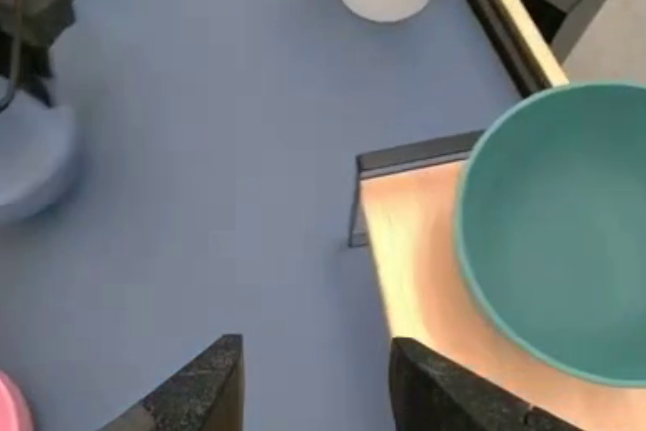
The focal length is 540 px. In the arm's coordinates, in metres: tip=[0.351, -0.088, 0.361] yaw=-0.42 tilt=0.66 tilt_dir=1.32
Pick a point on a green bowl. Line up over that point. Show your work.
Green bowl: pixel (611, 229)
Where the gripper would land: (331, 411)
Offset right in the picture ≈ 0.154 m
Offset up in the picture ≈ 0.087 m
Picture right, in the arm's axes = (cos(yaw), sin(yaw)) = (cos(-0.42), sin(-0.42)) = (0.913, -0.408)
Picture up, in the arm's axes = (-sin(yaw), cos(yaw)) = (0.408, 0.913)
Move = offset right * picture right + offset up * picture up = 0.154 * (0.913, -0.408) + 0.087 * (0.408, 0.913) = (0.176, 0.017) m
Target = tip + move = (0.351, -0.088) + (0.176, 0.017) = (0.527, -0.071) m
Distance to move = sqrt(0.176^2 + 0.017^2) = 0.177 m
Lined up to begin with (within 0.02 m)? 0.177 >= 0.02, so no
